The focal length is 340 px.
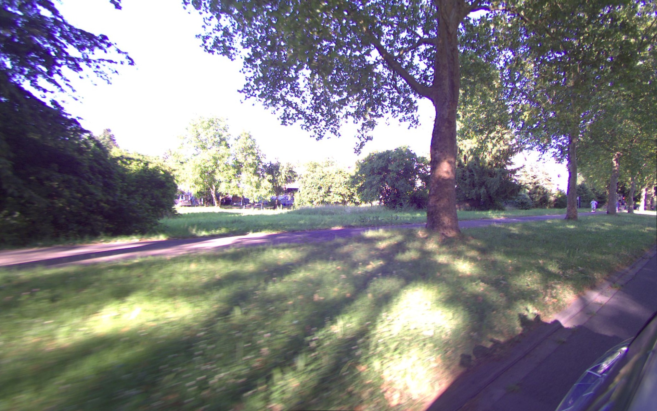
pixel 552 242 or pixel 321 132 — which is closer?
pixel 552 242

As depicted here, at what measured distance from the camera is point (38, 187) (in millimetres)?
9416

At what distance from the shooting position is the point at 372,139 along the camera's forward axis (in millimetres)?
17639

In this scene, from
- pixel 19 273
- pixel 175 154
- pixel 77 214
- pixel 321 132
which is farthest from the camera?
pixel 175 154

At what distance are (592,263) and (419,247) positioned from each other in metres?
3.61

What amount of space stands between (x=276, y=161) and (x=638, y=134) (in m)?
43.3

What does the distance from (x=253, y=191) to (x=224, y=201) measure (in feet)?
63.1

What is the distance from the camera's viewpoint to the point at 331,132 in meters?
18.9

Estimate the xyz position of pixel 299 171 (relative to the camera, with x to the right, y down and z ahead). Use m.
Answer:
(-4.14, -4.82, 56.23)

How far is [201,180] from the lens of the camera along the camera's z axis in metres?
50.9

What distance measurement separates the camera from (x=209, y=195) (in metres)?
57.8

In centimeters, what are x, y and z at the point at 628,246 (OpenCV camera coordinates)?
(912, 129, 1017)

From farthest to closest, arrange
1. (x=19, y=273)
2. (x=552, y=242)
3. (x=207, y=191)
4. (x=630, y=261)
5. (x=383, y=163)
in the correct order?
(x=207, y=191)
(x=383, y=163)
(x=552, y=242)
(x=630, y=261)
(x=19, y=273)

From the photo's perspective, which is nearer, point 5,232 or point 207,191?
point 5,232

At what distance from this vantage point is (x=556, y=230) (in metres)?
12.9

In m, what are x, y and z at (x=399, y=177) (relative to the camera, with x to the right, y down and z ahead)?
(8.04, -2.41, 36.20)

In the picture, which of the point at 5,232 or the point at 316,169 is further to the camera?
the point at 316,169

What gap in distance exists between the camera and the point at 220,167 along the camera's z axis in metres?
46.2

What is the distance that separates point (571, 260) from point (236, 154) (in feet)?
150

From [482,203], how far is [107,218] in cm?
4411

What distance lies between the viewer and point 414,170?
1520 inches

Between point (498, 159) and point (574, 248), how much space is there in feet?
127

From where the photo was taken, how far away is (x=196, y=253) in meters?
6.62
